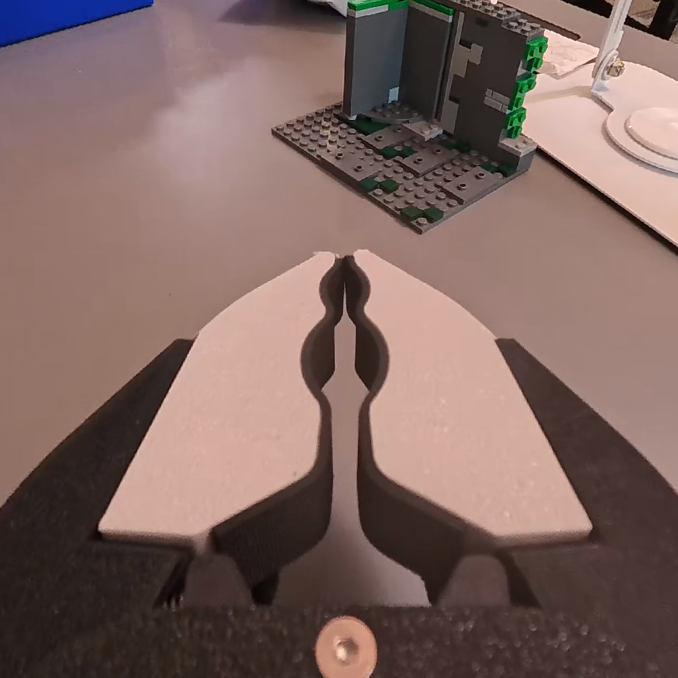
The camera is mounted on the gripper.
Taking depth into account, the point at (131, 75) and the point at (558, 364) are 347 mm apart.
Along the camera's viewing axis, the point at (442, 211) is 263 mm out.
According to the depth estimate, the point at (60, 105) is 328 mm from the camera.
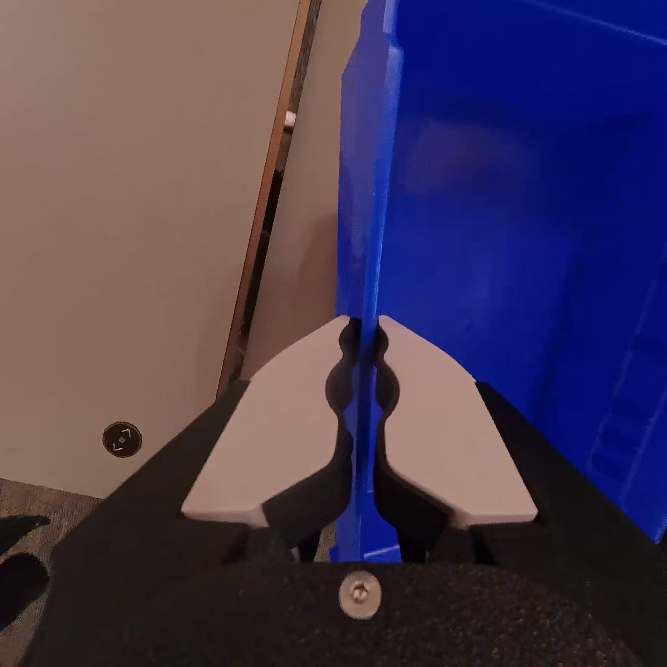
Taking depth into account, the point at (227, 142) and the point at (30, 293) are 220 mm apart.
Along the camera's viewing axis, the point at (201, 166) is 329 mm out.
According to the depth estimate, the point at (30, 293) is 347 mm from the camera.
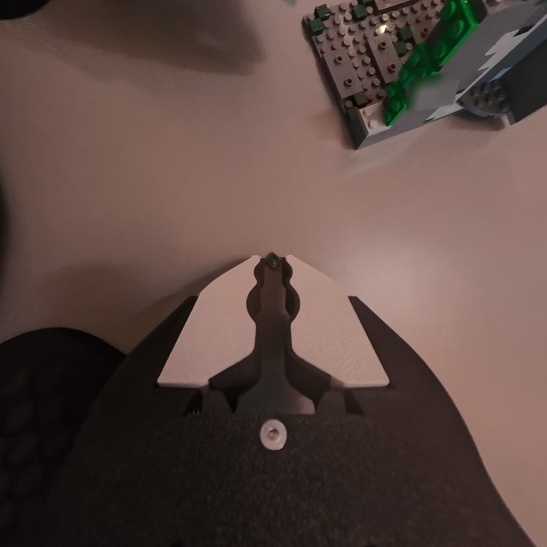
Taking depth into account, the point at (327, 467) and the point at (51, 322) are 170 mm apart.
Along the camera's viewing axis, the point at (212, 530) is 38 mm out.
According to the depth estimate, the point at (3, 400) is 116 mm from the camera.
